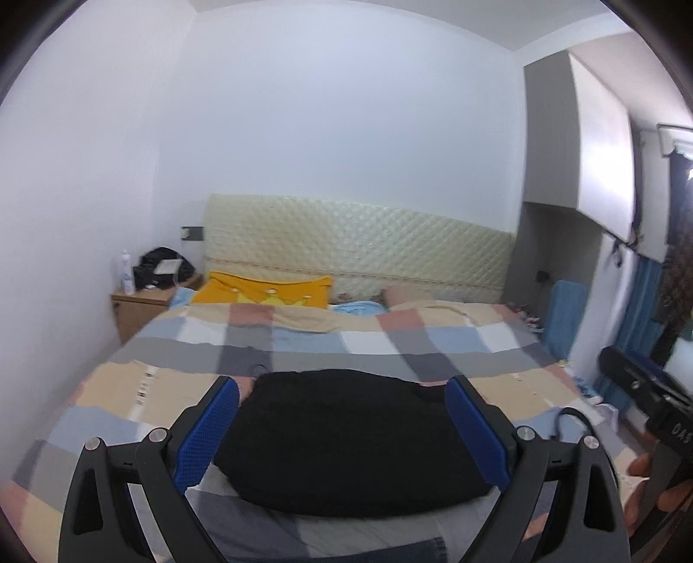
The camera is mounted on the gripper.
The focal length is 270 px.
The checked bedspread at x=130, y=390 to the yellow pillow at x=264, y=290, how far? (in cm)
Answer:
roughly 75 centimeters
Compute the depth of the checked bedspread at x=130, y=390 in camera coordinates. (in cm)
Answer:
roughly 53 centimeters
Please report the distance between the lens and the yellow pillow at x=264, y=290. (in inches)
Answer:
roughly 46 inches
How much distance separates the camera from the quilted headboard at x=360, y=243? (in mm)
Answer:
roughly 1328 millimeters
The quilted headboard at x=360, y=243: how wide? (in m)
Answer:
roughly 0.47 meters
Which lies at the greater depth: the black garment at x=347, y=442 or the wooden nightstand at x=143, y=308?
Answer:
the wooden nightstand
